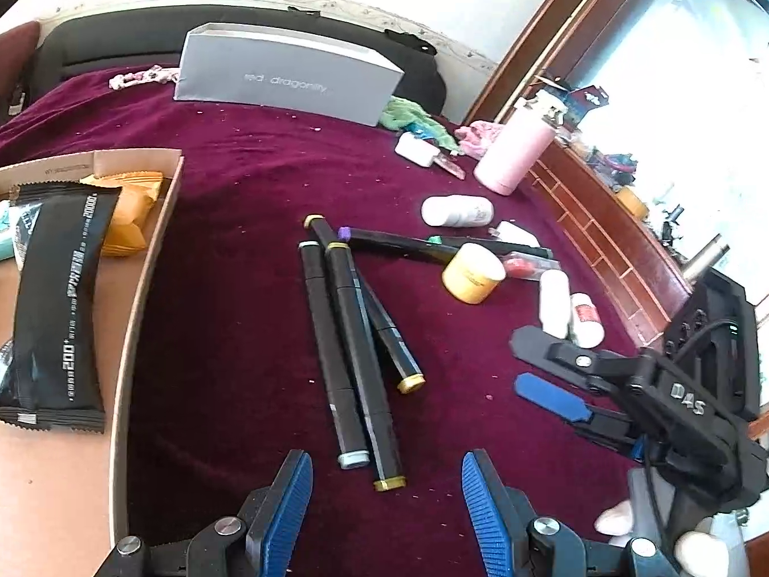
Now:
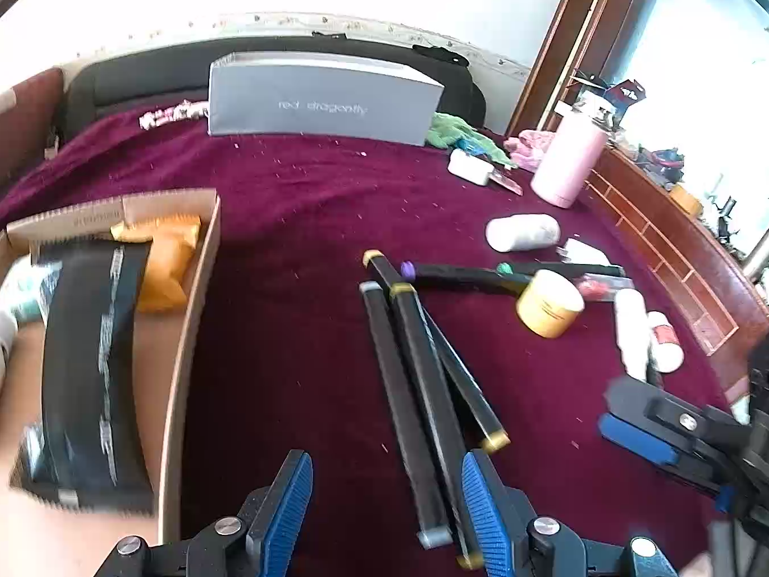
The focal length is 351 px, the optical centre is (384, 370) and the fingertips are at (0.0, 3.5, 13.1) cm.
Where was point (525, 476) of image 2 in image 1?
[440, 416]
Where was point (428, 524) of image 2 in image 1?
[348, 448]
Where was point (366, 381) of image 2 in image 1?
[297, 324]
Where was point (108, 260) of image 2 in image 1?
[82, 202]
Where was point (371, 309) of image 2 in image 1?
[308, 263]
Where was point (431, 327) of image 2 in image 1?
[361, 284]
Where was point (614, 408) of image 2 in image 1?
[518, 353]
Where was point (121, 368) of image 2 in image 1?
[84, 299]
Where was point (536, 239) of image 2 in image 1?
[468, 218]
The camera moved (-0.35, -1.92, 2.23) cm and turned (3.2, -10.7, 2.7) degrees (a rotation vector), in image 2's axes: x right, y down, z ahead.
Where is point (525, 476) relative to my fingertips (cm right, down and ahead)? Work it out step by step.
In image 1: (440, 416)
Lens distortion: too large to triangulate
Depth ≈ 16.7 cm
Right of the camera ≈ 7.4 cm
Down from the camera ≈ 5.6 cm
Offset = (right, down, depth) − fingertips = (7.4, 5.6, 16.7) − (0.0, 3.5, 13.1) = (7.4, 2.1, 3.6) cm
Between the fingers? no
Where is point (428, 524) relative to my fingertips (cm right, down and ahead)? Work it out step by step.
In image 1: (348, 448)
Lens distortion: too large to triangulate
Depth ≈ 13.2 cm
Right of the camera ≈ 1.8 cm
Down from the camera ≈ 6.2 cm
Offset = (right, down, depth) − fingertips = (1.8, 6.2, 13.2) − (0.0, 3.5, 13.1) = (1.8, 2.7, 0.1) cm
Between the fingers? no
